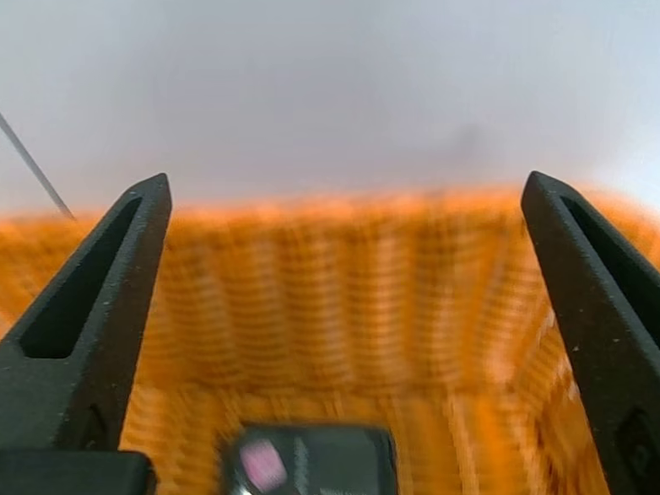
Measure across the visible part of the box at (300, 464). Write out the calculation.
Actual size ≈ 4.3 cm
Edges: (222, 463), (394, 466)
Size in pixels = √((394 - 222)² + (466 - 463)²) = 172 px
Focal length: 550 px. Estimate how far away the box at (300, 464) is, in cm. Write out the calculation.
Depth = focal length × actual size / size in pixels = 550 × 4.3 / 172 = 13.8 cm
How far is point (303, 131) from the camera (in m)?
0.181
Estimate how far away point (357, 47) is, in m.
0.157
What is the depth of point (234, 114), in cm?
17.6
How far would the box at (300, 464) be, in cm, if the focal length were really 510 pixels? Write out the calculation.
Depth = focal length × actual size / size in pixels = 510 × 4.3 / 172 = 12.8 cm
